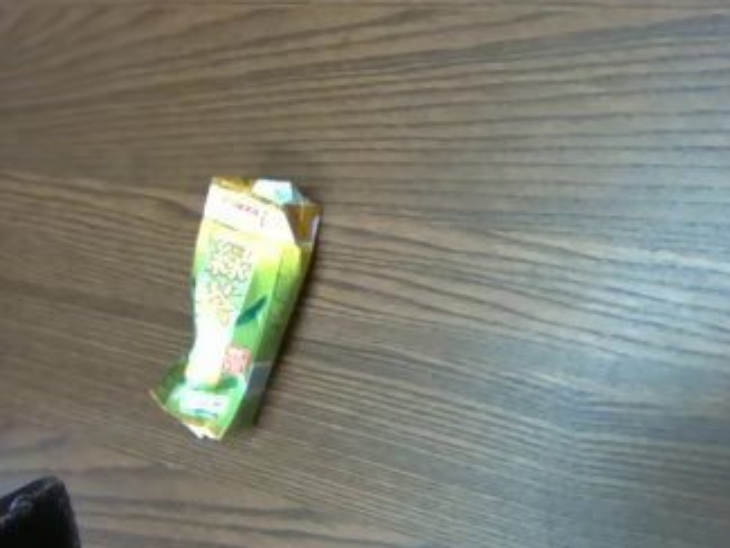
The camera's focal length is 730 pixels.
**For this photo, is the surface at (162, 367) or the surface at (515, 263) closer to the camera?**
The surface at (515, 263).

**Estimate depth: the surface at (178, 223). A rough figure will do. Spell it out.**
Eighteen inches.

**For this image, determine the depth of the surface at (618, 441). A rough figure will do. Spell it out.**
Thirteen inches.

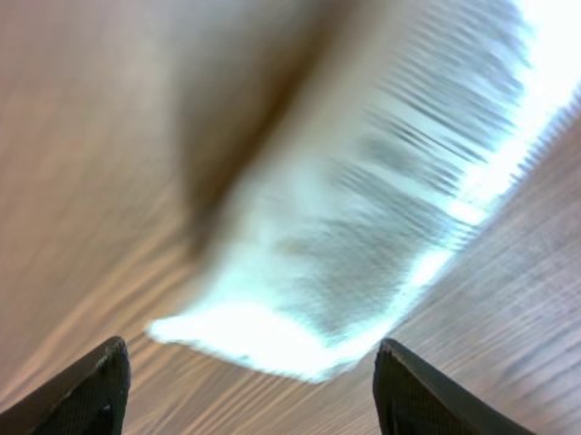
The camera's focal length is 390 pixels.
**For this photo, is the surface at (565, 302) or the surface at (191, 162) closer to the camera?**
The surface at (191, 162).

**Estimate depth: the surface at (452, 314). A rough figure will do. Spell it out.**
Seven inches.

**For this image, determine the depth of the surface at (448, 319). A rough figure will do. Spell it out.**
Seven inches.

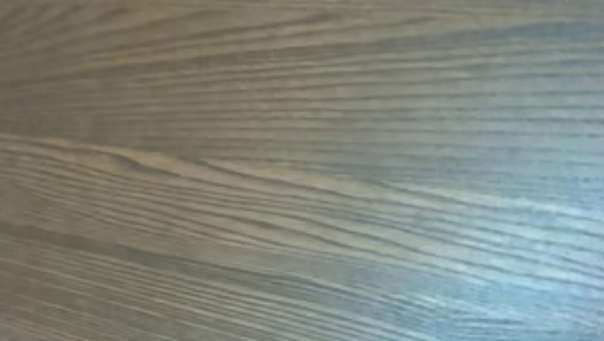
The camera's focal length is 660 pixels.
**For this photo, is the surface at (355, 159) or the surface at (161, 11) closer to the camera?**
The surface at (355, 159).

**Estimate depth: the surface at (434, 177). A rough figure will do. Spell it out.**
Seventeen inches.

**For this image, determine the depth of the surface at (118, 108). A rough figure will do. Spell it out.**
Twenty-one inches.

